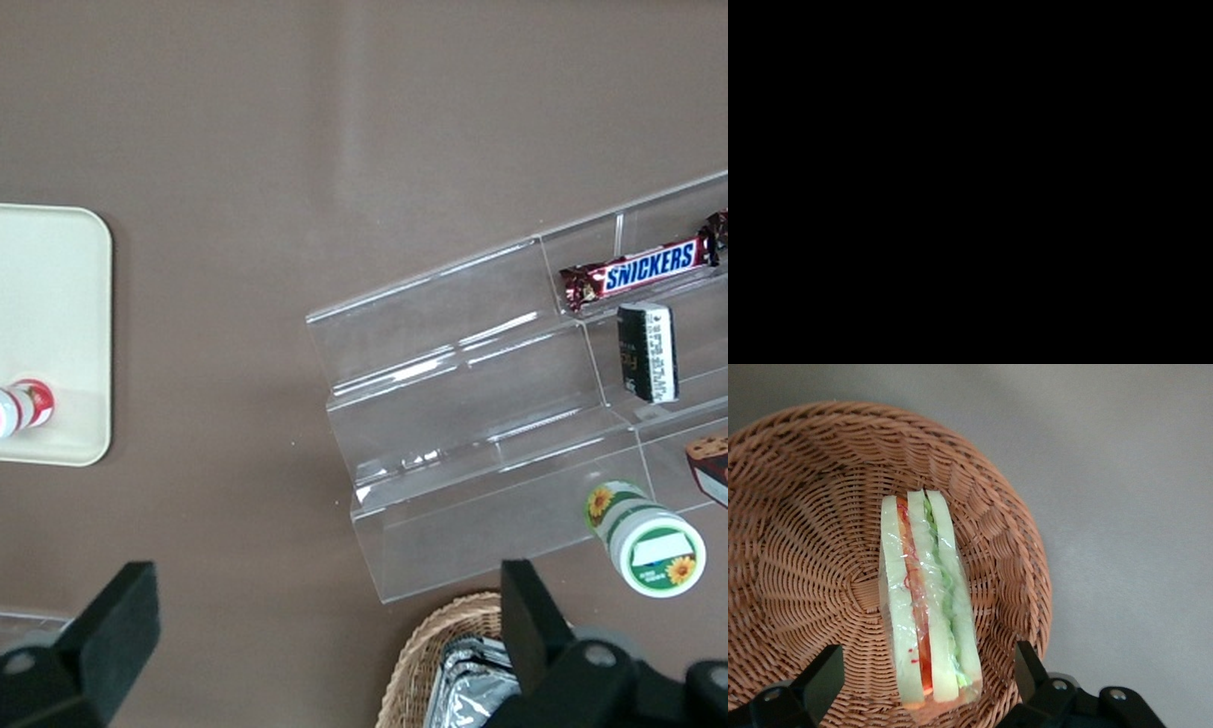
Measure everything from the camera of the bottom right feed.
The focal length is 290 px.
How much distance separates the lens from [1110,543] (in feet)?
0.862

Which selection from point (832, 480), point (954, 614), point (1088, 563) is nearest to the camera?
point (954, 614)

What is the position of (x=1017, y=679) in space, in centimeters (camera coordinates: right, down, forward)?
(2.2, 6.5, 14.6)

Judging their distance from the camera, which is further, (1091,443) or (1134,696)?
(1091,443)

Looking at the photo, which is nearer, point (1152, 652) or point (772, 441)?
point (772, 441)

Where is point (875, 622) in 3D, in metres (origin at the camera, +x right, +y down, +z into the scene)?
(-0.087, 0.065, 0.263)

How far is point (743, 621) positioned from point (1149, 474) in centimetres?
37.7

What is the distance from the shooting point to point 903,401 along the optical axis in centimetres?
24.6

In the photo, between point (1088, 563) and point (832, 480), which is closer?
point (832, 480)

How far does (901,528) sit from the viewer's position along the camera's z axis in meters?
0.198

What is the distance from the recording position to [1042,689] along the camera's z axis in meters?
0.107

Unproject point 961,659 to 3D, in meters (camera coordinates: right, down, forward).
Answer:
(-0.006, 0.056, 0.151)

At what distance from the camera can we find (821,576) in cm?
25.7

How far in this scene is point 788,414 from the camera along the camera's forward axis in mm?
199

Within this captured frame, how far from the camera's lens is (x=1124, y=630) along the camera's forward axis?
0.277m

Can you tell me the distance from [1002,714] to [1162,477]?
23.8 centimetres

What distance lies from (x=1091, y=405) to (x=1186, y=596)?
0.630 feet

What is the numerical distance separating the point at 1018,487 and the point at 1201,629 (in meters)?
0.219

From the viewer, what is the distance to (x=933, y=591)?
0.554 feet

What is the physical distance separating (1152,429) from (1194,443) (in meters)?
0.038

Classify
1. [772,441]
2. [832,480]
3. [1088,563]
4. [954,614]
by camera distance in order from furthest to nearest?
[1088,563], [832,480], [772,441], [954,614]

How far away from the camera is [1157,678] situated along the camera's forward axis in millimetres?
285

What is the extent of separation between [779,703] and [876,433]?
173 millimetres
